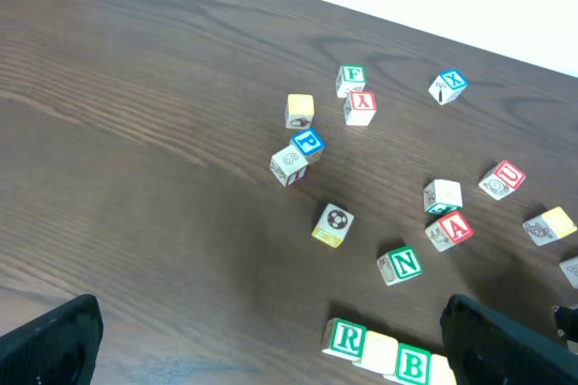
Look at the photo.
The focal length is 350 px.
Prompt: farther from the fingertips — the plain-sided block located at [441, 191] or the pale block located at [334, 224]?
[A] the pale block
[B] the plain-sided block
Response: [B]

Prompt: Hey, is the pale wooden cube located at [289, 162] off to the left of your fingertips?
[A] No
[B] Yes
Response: [A]

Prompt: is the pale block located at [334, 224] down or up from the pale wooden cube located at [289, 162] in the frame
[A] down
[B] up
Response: [A]

